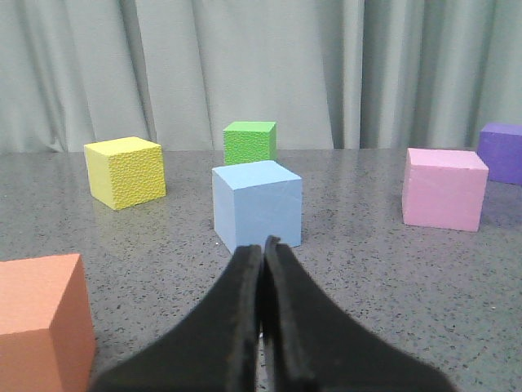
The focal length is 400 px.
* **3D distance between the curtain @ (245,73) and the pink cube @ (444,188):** 35.7 cm.
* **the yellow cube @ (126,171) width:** 8.6 cm.
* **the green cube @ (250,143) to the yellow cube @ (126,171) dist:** 16.0 cm.
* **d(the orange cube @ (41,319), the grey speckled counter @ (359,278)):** 20.8 cm.
